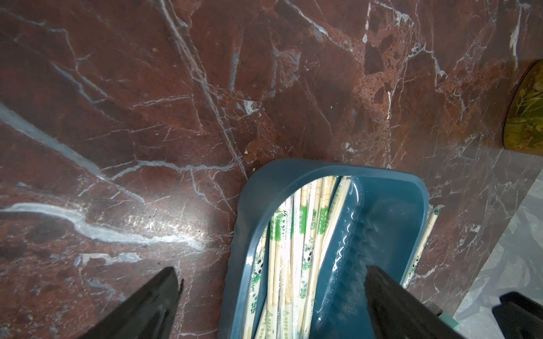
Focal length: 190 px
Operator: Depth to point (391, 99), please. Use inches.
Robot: about 7.9 in
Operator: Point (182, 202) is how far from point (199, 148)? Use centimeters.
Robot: about 4.1 cm
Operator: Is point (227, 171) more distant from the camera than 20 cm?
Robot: no
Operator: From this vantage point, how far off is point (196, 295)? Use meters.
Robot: about 0.170 m
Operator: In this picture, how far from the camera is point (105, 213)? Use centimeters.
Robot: about 12.5 cm
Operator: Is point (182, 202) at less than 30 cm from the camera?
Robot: yes
